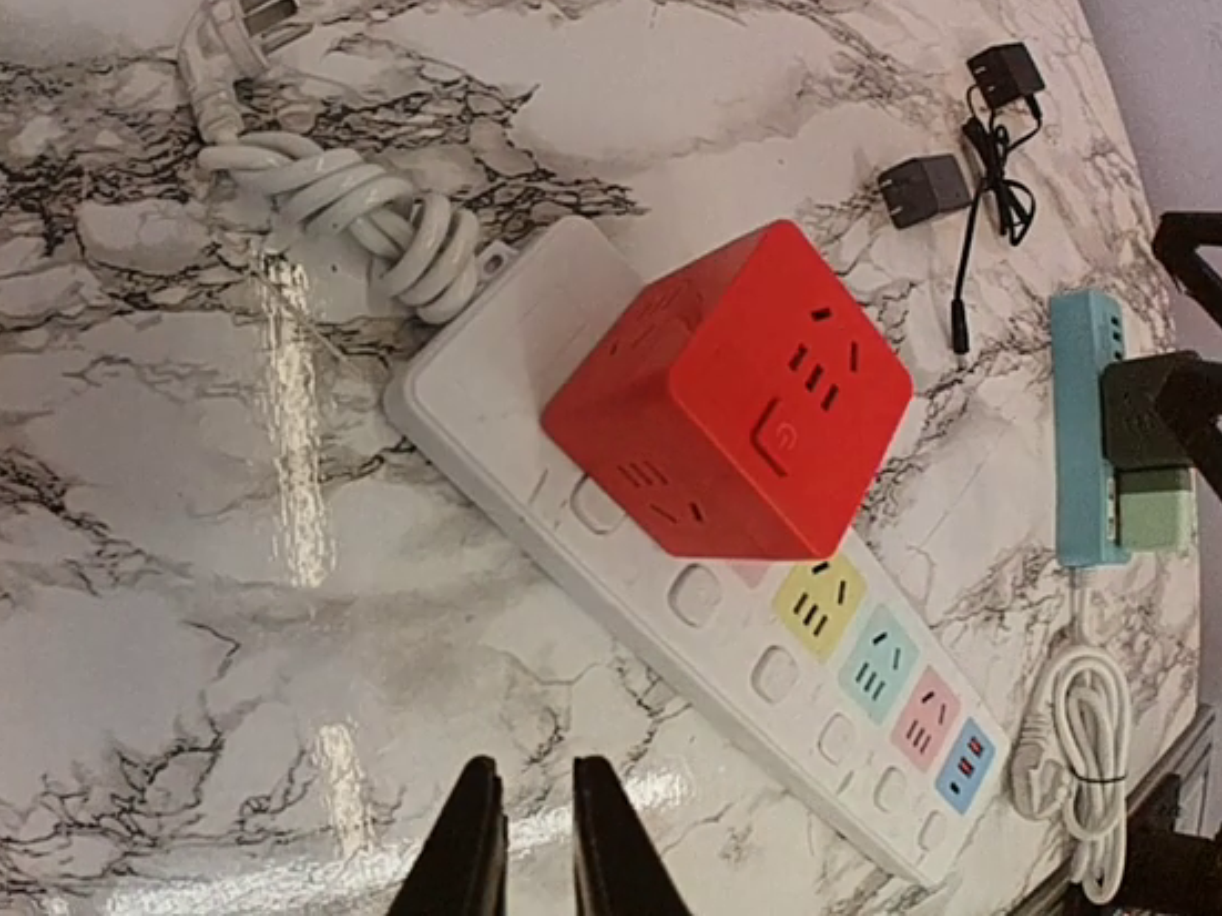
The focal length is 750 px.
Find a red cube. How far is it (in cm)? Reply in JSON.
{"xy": [737, 406], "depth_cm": 15.0}
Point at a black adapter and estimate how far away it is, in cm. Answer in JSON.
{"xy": [921, 189], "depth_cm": 29.6}
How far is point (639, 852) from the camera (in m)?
0.068
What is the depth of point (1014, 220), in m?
0.346
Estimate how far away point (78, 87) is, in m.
0.186
